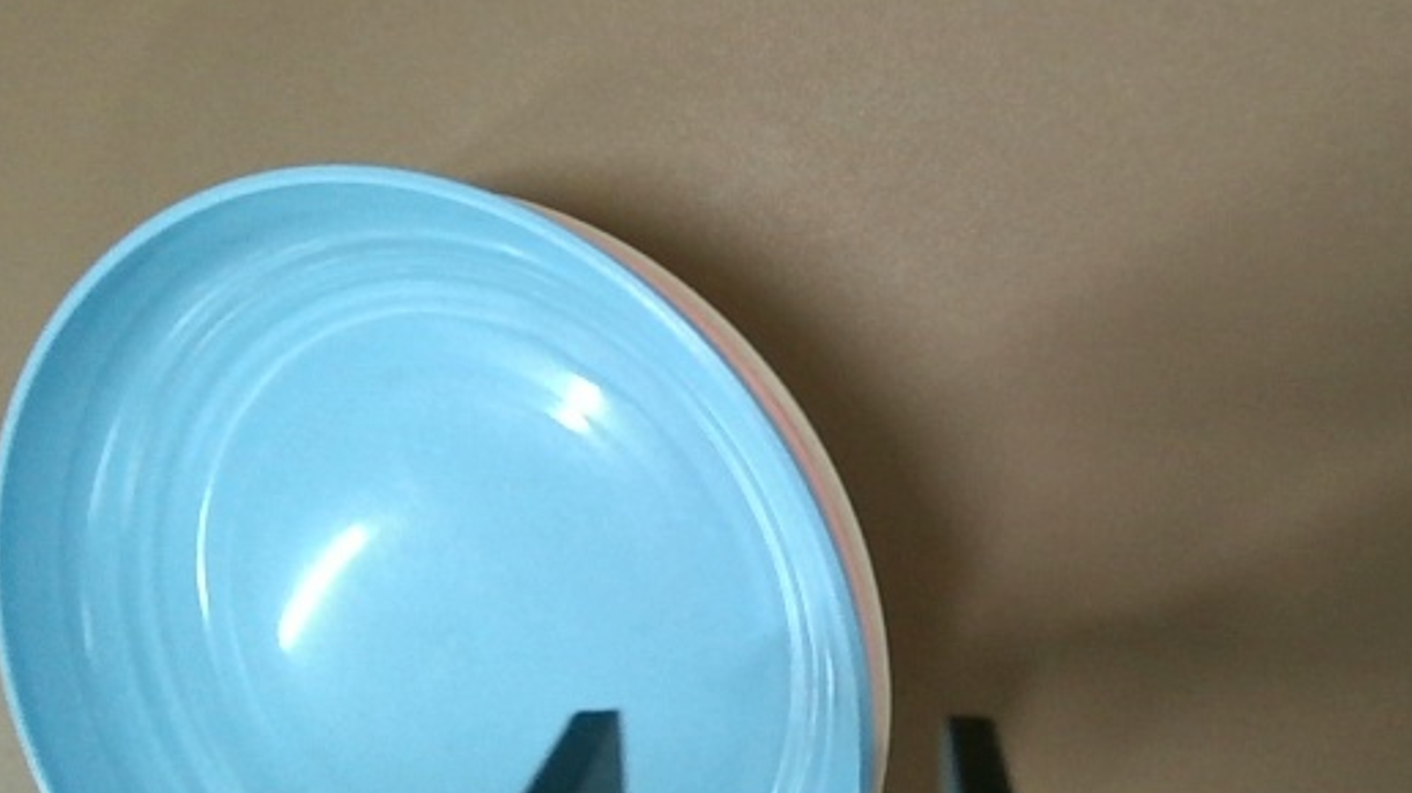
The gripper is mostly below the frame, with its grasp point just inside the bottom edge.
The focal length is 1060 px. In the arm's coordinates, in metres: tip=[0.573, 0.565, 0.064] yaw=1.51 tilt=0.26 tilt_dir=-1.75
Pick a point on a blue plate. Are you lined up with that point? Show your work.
Blue plate: at (378, 482)
Where the gripper would land: (842, 698)
Error right in the image ≈ -0.113 m
Error up in the image ≈ 0.034 m
Image right, in the arm's axes = (cos(yaw), sin(yaw)) = (cos(1.51), sin(1.51)) = (0.061, 0.998)
Image up, in the arm's axes = (-sin(yaw), cos(yaw)) = (-0.998, 0.061)
Move = error right * image right + error up * image up = -0.113 * (0.061, 0.998) + 0.034 * (-0.998, 0.061) = (-0.041, -0.111) m
New position = tip + move = (0.573, 0.565) + (-0.041, -0.111) = (0.532, 0.454) m
Distance to move = sqrt((-0.041)^2 + (-0.111)^2) = 0.118 m
Lined up (within 0.02 m)? 0.118 >= 0.02, so no
